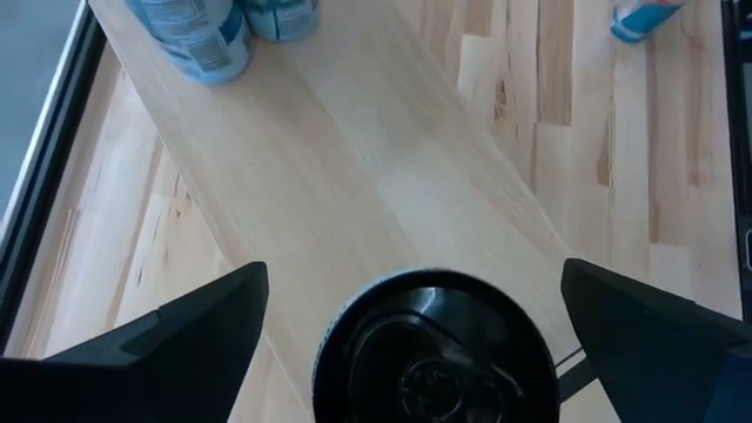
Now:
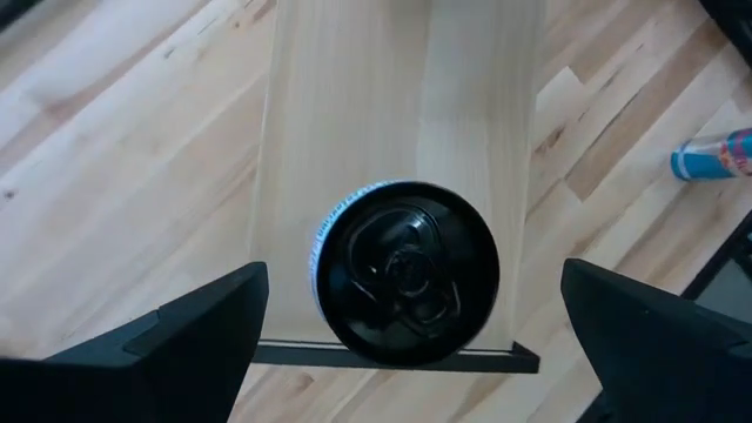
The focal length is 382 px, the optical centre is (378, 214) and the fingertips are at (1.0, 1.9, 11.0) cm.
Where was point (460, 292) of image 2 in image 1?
[508, 372]
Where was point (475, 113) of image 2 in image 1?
[416, 139]
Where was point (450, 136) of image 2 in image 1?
[410, 175]
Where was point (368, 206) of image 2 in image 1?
[342, 346]
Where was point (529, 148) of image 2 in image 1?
[485, 131]
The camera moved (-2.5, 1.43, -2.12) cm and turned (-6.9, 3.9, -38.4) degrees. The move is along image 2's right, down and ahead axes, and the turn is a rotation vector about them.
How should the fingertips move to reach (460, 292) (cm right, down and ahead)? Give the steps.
Same point in image 1: (508, 372)
Lens distortion: small
Corrected for the turn = (508, 372) rotated by (6.9, -3.9, 38.4) degrees = (372, 357)
Parallax in x = 372 - 460 = -88 px
Pixels from centre = 372 - 378 = -6 px
Depth = (focal length × move right - pixels from centre × move ahead) / parallax = (382 × (-2.5) - (-6) × (-2.12)) / (-88) = (-955 - 12.72) / (-88) = -967.72 / (-88) = 11.0 cm
Right of the camera = (x - centre x) × depth / focal length = (460 - 378) × 11.0 / 382 = 2.4 cm
Down from the camera = (y - centre y) × depth / focal length = (292 - 214) × 11.0 / 382 = 2.2 cm
From the fingertips = (right, down, depth) - fingertips = (2.4, 2.2, 11.0) - (1.0, 1.9, 11.0) = (1.4, 0.3, 0.0) cm
Would closing now pinch that exact spot? yes
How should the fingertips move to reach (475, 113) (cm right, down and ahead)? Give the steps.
Same point in image 1: (416, 139)
Lens distortion: small
Corrected for the turn = (416, 139) rotated by (6.9, -3.9, 38.4) degrees = (446, 127)
Parallax in x = 446 - 475 = -29 px
Pixels from centre = 446 - 378 = 68 px
Depth = (focal length × move right - pixels from centre × move ahead) / parallax = (382 × (-2.5) - 68 × (-2.12)) / (-29) = (-955 - (-144.16)) / (-29) = -810.84 / (-29) = 28.0 cm
Right of the camera = (x - centre x) × depth / focal length = (475 - 378) × 28.0 / 382 = 7.1 cm
Down from the camera = (y - centre y) × depth / focal length = (113 - 214) × 28.0 / 382 = -7.4 cm
From the fingertips = (right, down, depth) - fingertips = (7.1, -7.4, 28.0) - (1.0, 1.9, 11.0) = (6.1, -9.3, 17.0) cm
Would closing now pinch that exact spot? no
